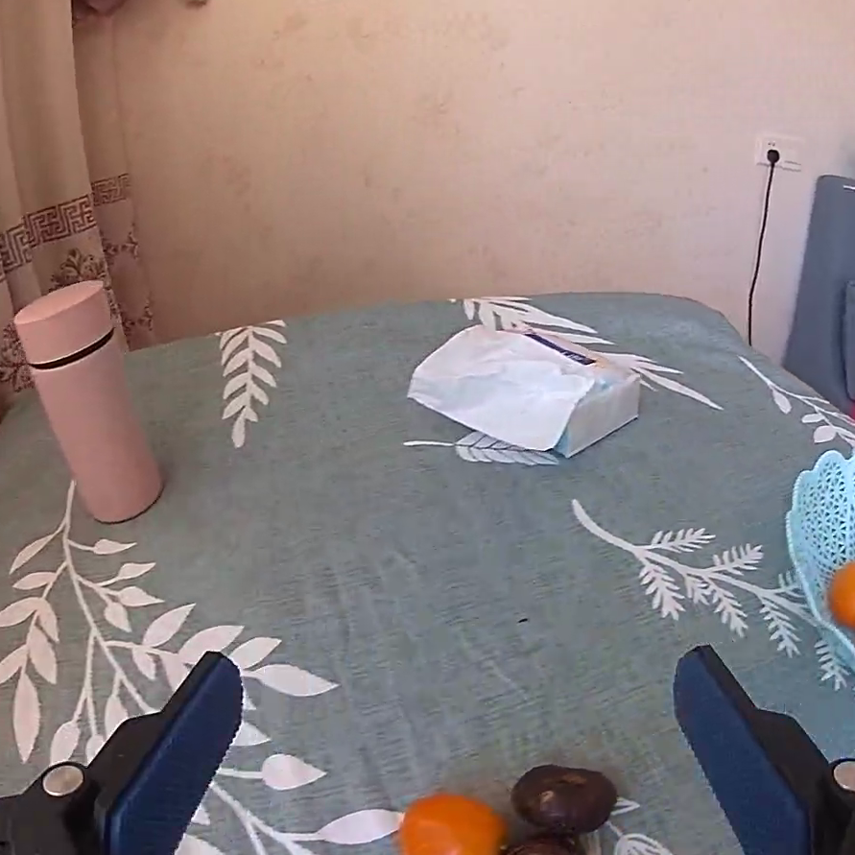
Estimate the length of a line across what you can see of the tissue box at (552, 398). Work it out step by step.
Real size ≈ 15.4 cm
Opposite edges: (433, 353), (622, 425)
Size in the image = √((622 - 433)² + (425 - 353)²) = 202 px
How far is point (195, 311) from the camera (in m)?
1.110
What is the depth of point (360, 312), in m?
0.550
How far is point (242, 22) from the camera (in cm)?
79.0
